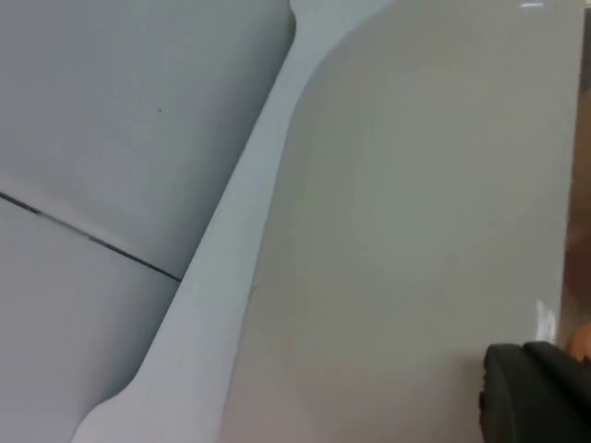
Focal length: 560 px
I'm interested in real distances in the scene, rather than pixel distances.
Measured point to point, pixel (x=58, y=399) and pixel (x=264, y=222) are 21.0 centimetres apart.
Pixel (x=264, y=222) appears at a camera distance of 44.8 centimetres.
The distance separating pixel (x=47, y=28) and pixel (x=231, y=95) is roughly 20.0 centimetres.
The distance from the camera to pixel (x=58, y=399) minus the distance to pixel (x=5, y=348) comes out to 6.0 centimetres.
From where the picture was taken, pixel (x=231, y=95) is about 51.8 centimetres away.
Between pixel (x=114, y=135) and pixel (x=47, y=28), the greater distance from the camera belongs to pixel (x=114, y=135).
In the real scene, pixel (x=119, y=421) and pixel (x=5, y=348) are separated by 10.6 centimetres, point to point.
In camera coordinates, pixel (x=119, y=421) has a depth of 43.8 centimetres.
